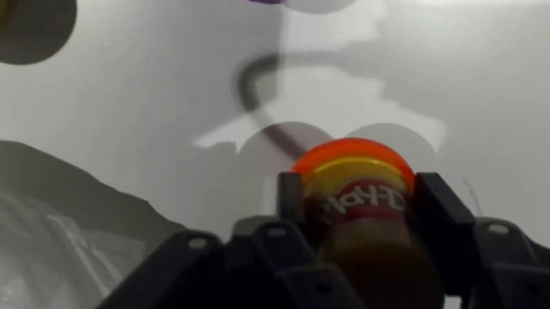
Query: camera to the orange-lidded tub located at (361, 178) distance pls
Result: Roughly 0.165 metres.
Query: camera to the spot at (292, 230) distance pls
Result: Roughly 0.127 metres.
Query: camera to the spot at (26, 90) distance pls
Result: Roughly 0.229 metres.
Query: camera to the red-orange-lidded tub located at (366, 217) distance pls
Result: Roughly 0.146 metres.
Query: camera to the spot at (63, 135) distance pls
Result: Roughly 0.236 metres.
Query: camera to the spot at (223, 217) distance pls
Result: Roughly 0.248 metres.
